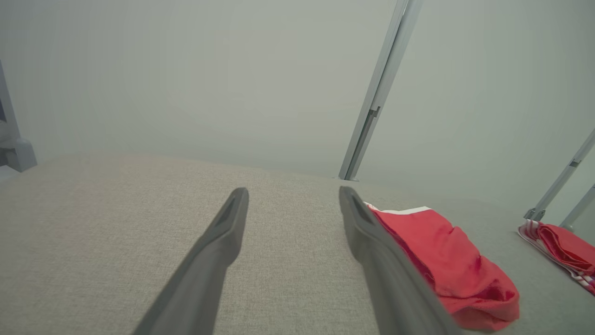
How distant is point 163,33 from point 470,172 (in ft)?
3.708

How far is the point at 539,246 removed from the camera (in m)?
0.406

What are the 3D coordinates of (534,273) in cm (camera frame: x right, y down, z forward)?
(36.5, 14.5, 33.0)

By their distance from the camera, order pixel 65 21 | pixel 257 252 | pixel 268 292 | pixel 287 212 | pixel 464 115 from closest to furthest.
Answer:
pixel 268 292, pixel 257 252, pixel 287 212, pixel 65 21, pixel 464 115

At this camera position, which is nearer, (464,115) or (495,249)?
(495,249)

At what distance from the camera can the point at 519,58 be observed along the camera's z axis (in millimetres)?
705

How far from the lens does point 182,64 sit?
58.2 cm

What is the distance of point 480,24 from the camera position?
649 mm

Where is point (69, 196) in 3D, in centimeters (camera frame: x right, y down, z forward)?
(-28.9, 2.2, 28.0)

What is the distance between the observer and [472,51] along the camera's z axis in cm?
68.5

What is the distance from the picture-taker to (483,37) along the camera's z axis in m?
0.667

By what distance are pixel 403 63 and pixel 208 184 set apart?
0.668 meters

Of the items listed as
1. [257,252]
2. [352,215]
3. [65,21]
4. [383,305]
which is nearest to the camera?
[383,305]

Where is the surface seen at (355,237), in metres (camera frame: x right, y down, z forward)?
(0.021, 0.021, 0.081)

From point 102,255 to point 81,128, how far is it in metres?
0.604

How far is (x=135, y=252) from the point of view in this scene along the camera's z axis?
0.225 m

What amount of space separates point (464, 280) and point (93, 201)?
1.400 feet

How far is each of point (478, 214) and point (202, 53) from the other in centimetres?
75.8

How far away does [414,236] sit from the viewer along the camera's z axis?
0.259m

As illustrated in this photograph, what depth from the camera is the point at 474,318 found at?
21.6 centimetres

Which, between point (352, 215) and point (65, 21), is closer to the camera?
point (352, 215)

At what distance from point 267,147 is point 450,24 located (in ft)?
2.144

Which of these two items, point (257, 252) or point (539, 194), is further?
point (539, 194)
